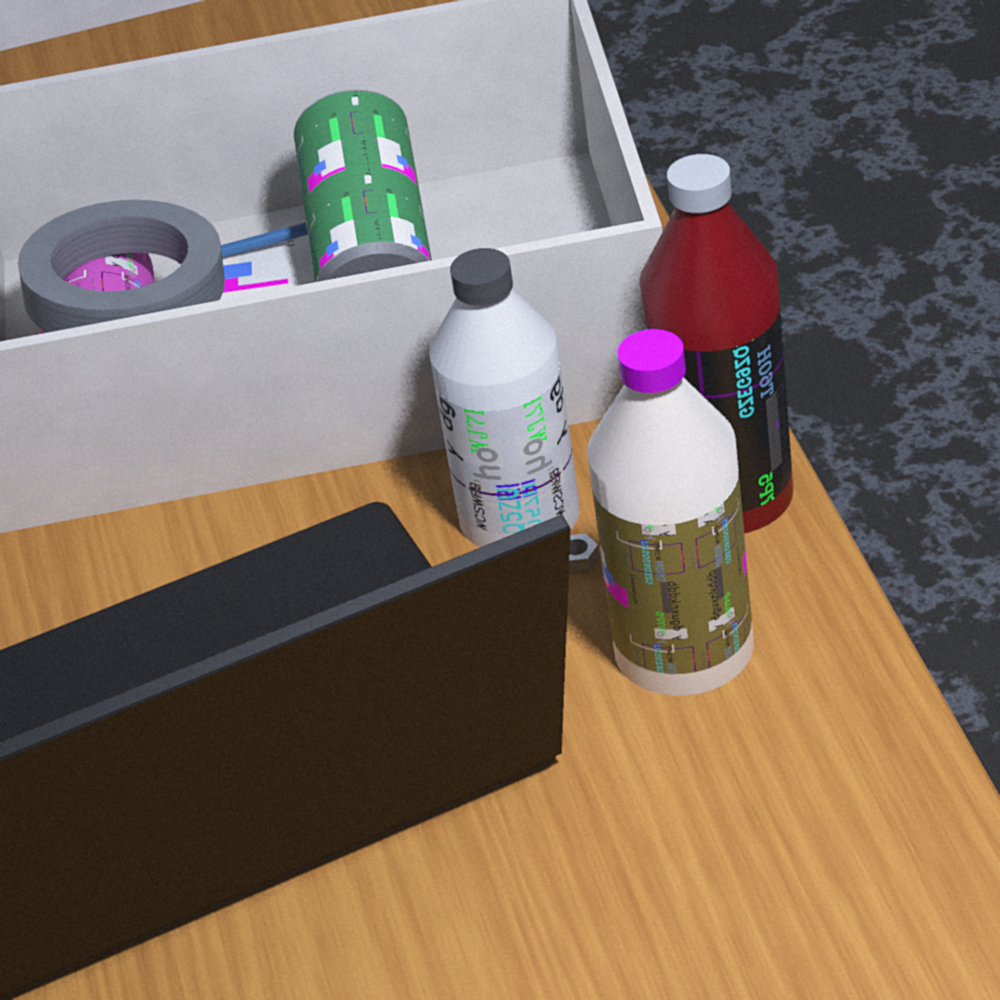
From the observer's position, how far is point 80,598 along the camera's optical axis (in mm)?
1490

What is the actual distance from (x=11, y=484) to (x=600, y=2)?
5.809 feet

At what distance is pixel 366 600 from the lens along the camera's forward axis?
1167 mm

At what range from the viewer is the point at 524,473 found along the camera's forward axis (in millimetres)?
1439

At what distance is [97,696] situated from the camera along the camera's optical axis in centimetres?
141.4

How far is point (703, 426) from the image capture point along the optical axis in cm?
129.8

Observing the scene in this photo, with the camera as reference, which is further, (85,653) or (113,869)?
(85,653)

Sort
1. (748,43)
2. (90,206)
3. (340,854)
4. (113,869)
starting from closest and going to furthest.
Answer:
(113,869) → (340,854) → (90,206) → (748,43)

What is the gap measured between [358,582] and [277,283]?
0.24m

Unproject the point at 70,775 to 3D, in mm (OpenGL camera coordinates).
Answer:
(-176, -113, -1159)

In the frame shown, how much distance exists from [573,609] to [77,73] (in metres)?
0.47

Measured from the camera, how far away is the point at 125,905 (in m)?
1.27

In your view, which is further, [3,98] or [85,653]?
[3,98]

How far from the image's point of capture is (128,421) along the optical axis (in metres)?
1.50

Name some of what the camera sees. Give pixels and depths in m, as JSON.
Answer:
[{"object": "can", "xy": [359, 185], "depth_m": 1.561}]

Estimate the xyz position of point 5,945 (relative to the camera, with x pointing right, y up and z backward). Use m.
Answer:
(-0.218, -0.197, -1.247)

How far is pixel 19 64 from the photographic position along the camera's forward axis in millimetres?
1907

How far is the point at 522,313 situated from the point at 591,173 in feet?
1.11
